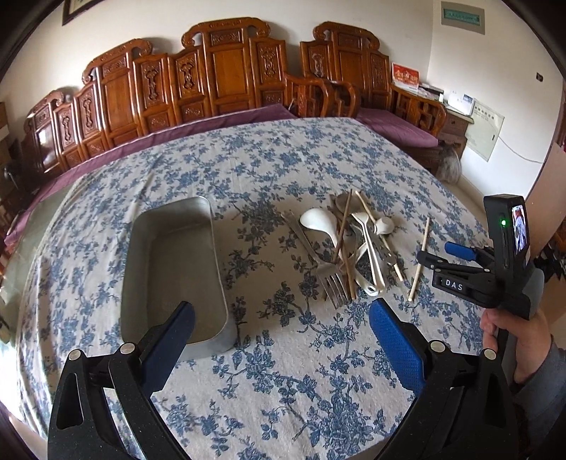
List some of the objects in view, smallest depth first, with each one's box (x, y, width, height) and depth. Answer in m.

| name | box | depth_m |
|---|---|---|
| wooden chopstick | [332, 190, 25, 110] | 0.248 |
| metal fork | [281, 211, 67, 98] | 0.266 |
| rectangular metal tray | [120, 197, 117, 163] | 0.286 |
| white plastic spoon | [374, 216, 21, 19] | 0.306 |
| white ladle | [352, 212, 33, 78] | 0.308 |
| white ladle | [300, 208, 39, 40] | 0.308 |
| metal spoon | [334, 193, 31, 21] | 0.345 |
| carved wooden sofa | [300, 22, 146, 145] | 1.048 |

